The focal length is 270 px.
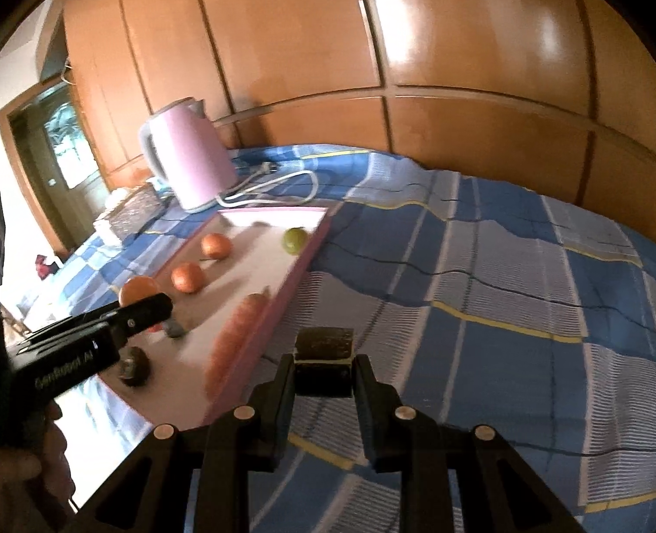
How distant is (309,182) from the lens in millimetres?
491

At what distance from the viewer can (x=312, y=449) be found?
0.487 ft

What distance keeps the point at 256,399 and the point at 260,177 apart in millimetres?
569

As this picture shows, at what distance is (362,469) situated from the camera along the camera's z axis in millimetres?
132

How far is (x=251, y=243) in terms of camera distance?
1.171ft

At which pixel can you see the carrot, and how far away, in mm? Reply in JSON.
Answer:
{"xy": [232, 339], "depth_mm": 208}

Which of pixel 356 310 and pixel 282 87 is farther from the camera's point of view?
pixel 282 87

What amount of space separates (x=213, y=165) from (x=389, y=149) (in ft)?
1.153

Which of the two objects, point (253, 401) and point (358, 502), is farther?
point (358, 502)

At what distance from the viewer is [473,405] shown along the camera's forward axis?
0.152 meters

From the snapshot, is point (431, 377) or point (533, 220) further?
point (533, 220)

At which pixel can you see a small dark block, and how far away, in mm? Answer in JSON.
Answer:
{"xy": [324, 357], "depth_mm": 109}

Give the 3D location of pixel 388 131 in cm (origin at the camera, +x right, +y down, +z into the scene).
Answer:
(11.7, -26.2, 46.2)

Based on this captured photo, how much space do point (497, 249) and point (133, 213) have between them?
72.2cm

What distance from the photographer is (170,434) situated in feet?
0.191

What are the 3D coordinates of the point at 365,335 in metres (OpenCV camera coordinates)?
(0.031, 0.058, 0.219)

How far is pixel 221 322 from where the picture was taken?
0.253 meters

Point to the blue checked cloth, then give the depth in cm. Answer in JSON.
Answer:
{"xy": [504, 291], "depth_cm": 22.6}

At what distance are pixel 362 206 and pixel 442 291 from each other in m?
0.191

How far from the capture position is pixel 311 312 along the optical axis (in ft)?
0.780
